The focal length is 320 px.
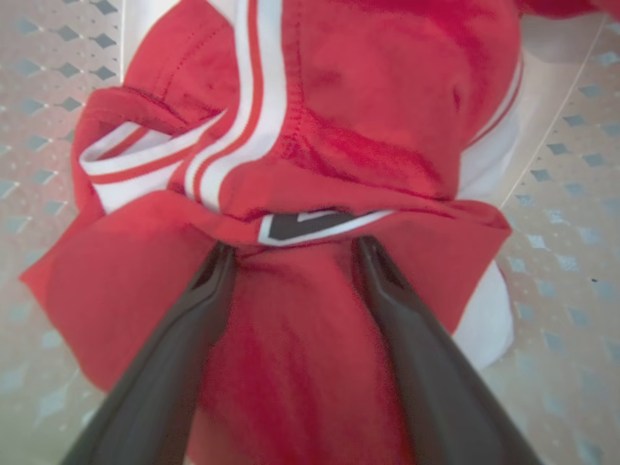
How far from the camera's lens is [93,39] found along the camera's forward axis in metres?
0.125

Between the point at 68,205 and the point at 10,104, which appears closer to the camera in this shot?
the point at 10,104

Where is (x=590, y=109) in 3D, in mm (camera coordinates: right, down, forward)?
(105, -46, 113)

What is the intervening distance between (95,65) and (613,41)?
0.201 meters

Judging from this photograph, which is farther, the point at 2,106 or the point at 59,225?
the point at 59,225

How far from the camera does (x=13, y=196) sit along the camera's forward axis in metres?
0.106

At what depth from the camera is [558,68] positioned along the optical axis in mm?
122

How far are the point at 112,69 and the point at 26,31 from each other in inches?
1.47

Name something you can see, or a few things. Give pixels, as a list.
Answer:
- clothing (350,97)

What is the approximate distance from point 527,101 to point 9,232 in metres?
0.208

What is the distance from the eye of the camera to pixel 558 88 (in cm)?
12.4

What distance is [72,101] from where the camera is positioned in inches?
4.87

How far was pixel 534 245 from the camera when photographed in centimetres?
12.7

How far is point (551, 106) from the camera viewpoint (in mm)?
127

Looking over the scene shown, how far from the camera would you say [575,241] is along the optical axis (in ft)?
0.367

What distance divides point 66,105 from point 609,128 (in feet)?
0.671

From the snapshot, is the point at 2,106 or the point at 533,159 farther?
the point at 533,159

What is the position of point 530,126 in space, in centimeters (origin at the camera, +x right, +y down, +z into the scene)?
(9.7, -4.6, 13.4)
